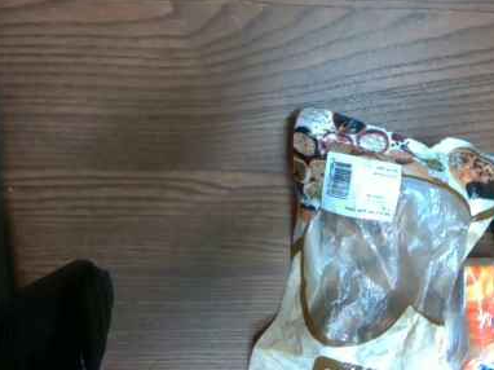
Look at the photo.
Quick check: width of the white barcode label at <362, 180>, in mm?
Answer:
48 mm
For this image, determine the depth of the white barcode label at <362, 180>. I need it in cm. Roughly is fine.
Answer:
27 cm
